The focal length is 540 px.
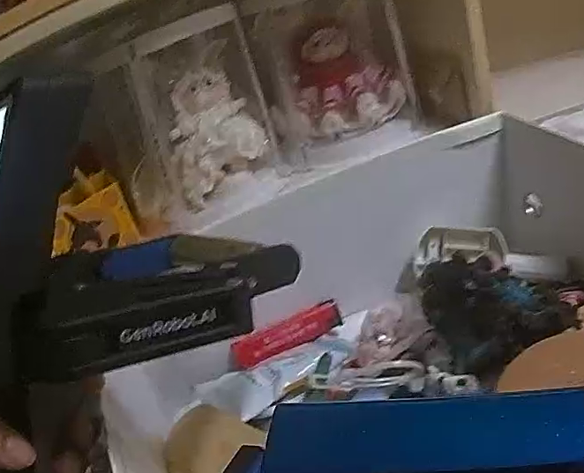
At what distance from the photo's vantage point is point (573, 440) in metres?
0.087

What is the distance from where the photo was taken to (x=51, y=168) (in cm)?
16.6

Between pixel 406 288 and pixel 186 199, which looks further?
pixel 186 199

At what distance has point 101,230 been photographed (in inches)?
21.03

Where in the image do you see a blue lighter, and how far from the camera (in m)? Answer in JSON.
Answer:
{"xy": [461, 442], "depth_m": 0.095}

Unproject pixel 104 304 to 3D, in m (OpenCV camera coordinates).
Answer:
(-0.064, 0.020, 0.175)

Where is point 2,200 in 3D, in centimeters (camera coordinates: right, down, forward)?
(-9.3, -1.4, 15.4)

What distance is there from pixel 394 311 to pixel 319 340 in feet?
0.179

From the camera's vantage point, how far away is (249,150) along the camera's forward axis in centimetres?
57.7

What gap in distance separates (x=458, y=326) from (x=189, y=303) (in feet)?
0.567

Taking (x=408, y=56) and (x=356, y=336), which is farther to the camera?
(x=408, y=56)

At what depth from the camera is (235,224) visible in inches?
13.02

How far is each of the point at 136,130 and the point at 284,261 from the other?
38.7 centimetres

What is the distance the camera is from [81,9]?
1.317ft

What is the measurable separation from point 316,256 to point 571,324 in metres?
0.170

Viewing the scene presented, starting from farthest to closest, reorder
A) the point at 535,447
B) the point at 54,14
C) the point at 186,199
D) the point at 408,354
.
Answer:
the point at 186,199 → the point at 54,14 → the point at 408,354 → the point at 535,447

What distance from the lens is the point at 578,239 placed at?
0.332 meters

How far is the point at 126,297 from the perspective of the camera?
0.599 feet
